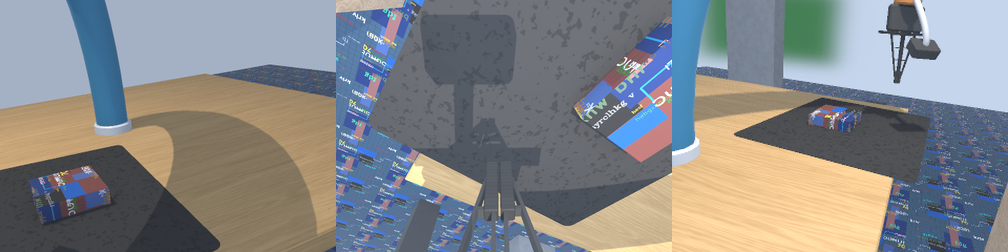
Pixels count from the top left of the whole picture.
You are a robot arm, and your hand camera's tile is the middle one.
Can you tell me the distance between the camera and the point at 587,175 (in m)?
0.266

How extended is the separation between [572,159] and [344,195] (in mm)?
1958

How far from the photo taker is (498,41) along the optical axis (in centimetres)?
16.9

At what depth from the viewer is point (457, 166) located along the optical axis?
0.841ft

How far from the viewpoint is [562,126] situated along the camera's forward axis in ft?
0.719

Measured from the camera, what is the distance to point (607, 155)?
24.5 centimetres

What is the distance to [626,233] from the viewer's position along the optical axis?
14.05 inches

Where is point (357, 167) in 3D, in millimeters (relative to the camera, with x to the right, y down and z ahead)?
(-1054, 300, 1354)

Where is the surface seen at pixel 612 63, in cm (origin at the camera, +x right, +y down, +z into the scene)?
(10.3, -5.9, 17.9)

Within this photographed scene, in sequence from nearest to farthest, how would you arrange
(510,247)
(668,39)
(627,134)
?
(668,39)
(627,134)
(510,247)

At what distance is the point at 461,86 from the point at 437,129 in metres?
0.065

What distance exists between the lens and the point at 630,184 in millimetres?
276

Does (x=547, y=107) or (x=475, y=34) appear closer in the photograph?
(x=475, y=34)

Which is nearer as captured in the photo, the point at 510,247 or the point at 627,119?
the point at 627,119

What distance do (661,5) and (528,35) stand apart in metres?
0.109

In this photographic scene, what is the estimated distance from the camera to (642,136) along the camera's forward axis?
19.4cm
